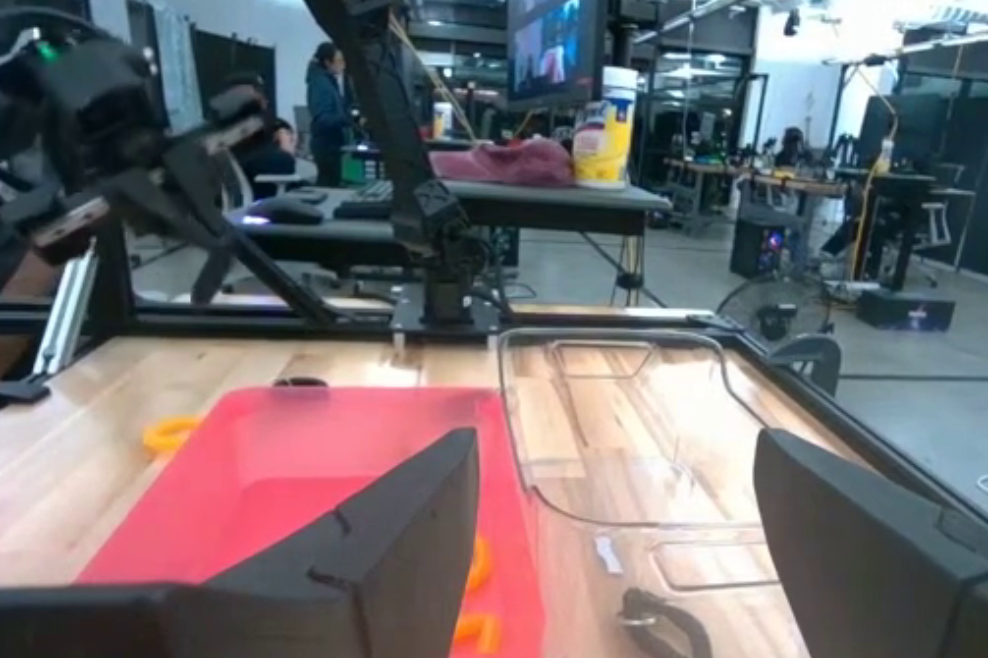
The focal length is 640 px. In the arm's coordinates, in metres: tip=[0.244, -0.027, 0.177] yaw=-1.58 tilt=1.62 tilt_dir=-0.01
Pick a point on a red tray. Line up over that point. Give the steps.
Red tray: at (289, 448)
Where the gripper would land: below the image
Error right in the image ~ -0.187 m
Error up in the image ~ 0.301 m
Image right, in the arm's axes = (cos(yaw), sin(yaw)) = (cos(-1.58), sin(-1.58)) = (-0.009, -1.000)
Image up, in the arm's axes = (-sin(yaw), cos(yaw)) = (1.000, -0.009)
Move = error right * image right + error up * image up = -0.187 * (-0.009, -1.000) + 0.301 * (1.000, -0.009) = (0.303, 0.184) m
Target = tip + move = (0.244, -0.027) + (0.303, 0.184) = (0.547, 0.157) m
Distance to move = sqrt(0.303**2 + 0.184**2) = 0.354 m
Lined up before moving (within 0.02 m)? 0.354 >= 0.02, so no
